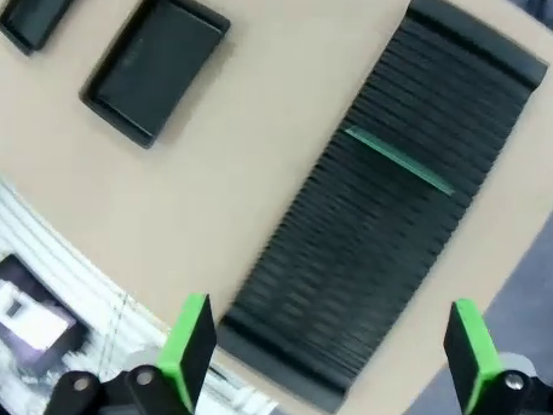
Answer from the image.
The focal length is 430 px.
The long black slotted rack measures 17.4 cm across.
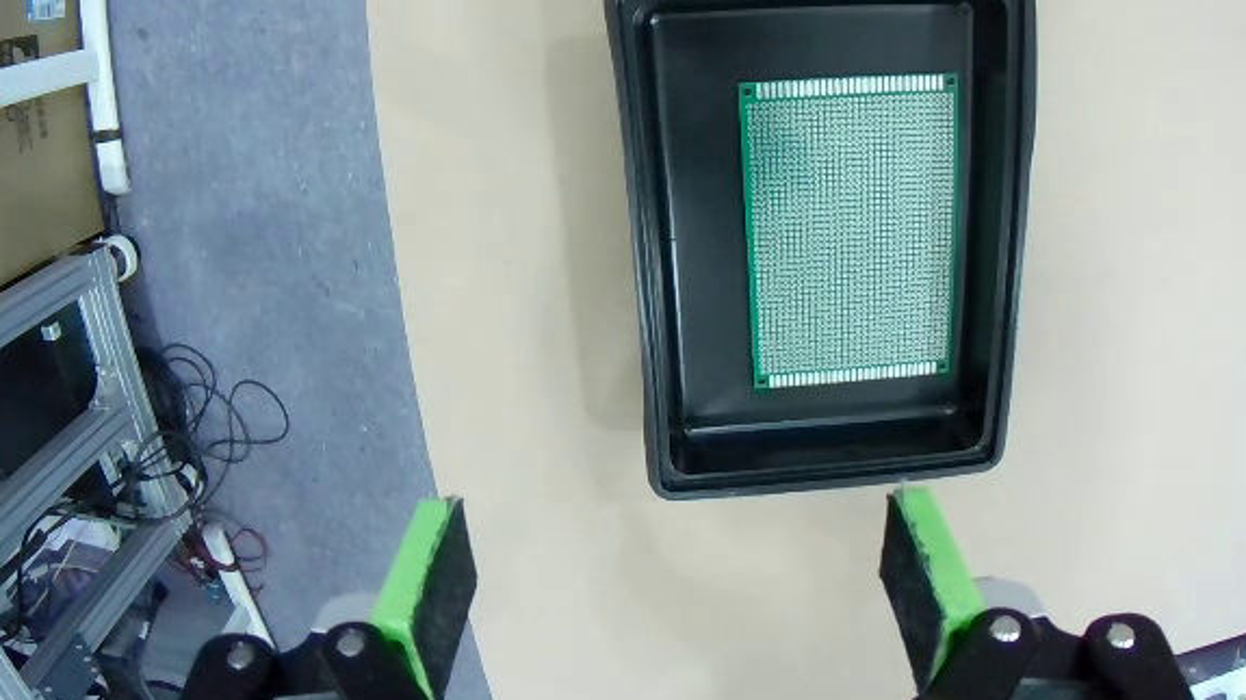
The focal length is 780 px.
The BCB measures 8.1 cm across.
